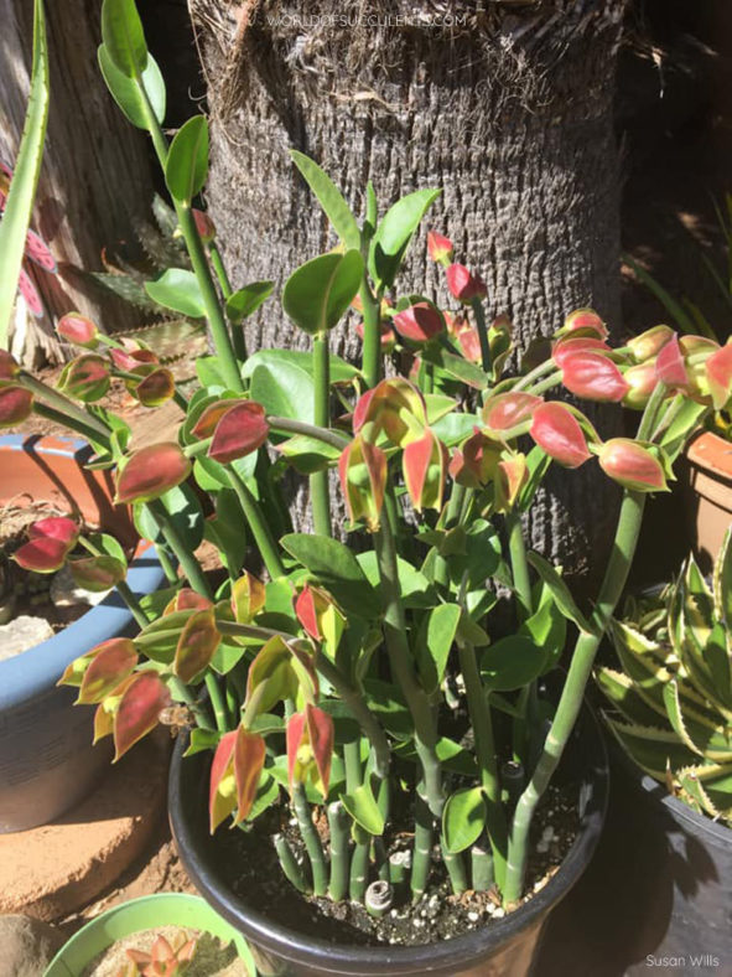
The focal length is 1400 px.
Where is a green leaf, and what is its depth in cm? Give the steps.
Location: (300, 362)
Edges: (247, 358), (359, 371)
Size in the image = sqrt((359 - 247)^2 + (371 - 358)^2) = 113 px
Physical size: about 7.2 cm
Depth = focal length * physical size / size in the image = 1400 * 7.2 / 113 = 89.2 cm
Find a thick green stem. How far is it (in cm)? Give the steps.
Location: (406, 670)
Edges: (382, 523), (439, 816)
Size in the image = sqrt((439 - 382)^2 + (816 - 523)^2) = 298 px
Physical size: about 18.7 cm
Depth = focal length * physical size / size in the image = 1400 * 18.7 / 298 = 87.9 cm
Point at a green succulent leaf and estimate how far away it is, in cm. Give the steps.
Location: (328, 200)
Edges: (294, 149), (359, 247)
Size in the image = sqrt((359 - 294)^2 + (247 - 149)^2) = 118 px
Physical size: about 6.6 cm
Depth = focal length * physical size / size in the image = 1400 * 6.6 / 118 = 78.3 cm
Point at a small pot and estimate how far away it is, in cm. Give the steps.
Location: (388, 960)
Edges: (202, 893), (577, 878)
Size in the image = sqrt((577 - 202)^2 + (893 - 878)^2) = 375 px
Physical size: about 26.3 cm
Depth = focal length * physical size / size in the image = 1400 * 26.3 / 375 = 98.2 cm
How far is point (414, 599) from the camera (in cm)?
91.3
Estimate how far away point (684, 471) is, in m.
1.347
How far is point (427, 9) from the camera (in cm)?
93.6
